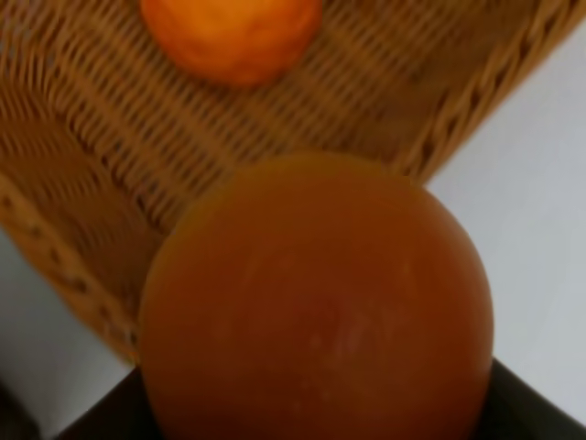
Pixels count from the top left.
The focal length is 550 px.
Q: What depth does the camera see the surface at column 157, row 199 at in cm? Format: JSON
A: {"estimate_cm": 24.7}
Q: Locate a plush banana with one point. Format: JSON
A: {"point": null}
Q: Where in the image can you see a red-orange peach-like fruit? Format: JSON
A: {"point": [315, 302]}
